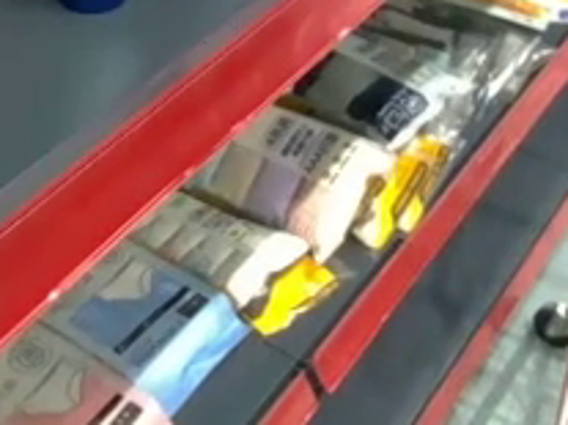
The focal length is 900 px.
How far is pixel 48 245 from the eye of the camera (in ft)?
1.124

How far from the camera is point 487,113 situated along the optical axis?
1040 millimetres

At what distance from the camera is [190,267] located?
815 mm

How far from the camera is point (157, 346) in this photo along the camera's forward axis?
74.5cm

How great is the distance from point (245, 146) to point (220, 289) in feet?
0.559

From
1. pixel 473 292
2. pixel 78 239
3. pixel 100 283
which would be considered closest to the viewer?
pixel 78 239

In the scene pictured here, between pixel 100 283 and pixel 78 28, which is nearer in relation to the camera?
pixel 78 28

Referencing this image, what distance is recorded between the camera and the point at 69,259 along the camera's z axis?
0.353m

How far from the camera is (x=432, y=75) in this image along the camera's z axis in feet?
3.082

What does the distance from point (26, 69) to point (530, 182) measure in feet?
4.153

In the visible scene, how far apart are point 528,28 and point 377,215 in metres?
0.415

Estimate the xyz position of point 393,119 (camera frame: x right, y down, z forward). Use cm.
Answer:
(10.4, -9.1, 88.7)

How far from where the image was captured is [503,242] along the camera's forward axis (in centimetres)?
145.2

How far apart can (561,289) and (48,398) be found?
3.515 feet

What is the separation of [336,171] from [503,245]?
662 millimetres

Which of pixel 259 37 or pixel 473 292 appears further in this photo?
pixel 473 292

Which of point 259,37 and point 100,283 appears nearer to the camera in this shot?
point 259,37

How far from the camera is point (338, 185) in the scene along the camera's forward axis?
2.822 feet

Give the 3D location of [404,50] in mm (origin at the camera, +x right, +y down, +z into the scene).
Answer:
(135, -185, 1042)

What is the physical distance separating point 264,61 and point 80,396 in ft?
1.262

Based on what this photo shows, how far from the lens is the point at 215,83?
15.95 inches

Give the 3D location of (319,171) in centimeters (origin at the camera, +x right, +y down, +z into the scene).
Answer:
(3.2, -4.0, 86.8)

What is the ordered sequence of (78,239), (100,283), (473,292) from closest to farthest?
(78,239)
(100,283)
(473,292)
